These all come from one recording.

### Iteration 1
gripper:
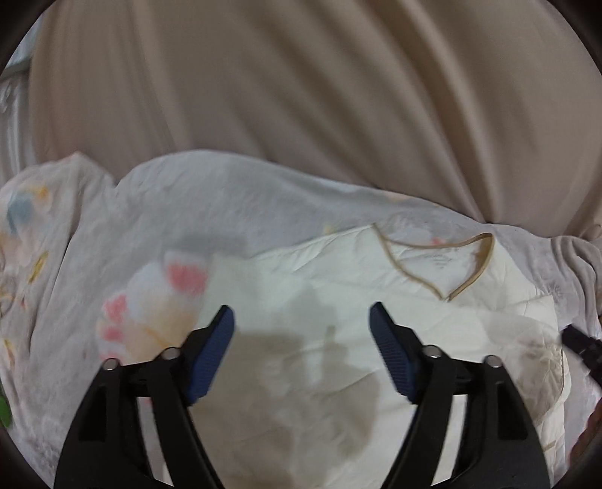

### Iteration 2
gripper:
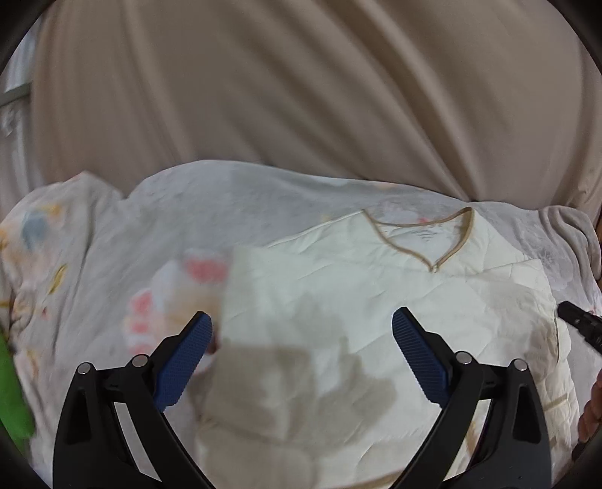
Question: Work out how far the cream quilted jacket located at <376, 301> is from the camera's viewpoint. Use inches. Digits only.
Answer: 9.5

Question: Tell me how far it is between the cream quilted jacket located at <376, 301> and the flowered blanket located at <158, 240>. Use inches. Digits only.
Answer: 12.3

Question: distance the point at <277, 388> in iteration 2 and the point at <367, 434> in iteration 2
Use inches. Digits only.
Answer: 3.6

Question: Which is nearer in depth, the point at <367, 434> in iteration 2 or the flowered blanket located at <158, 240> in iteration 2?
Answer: point at <367, 434> in iteration 2

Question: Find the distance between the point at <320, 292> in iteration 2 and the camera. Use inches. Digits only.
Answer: 9.9

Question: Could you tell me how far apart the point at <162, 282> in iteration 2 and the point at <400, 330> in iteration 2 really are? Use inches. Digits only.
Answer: 11.4

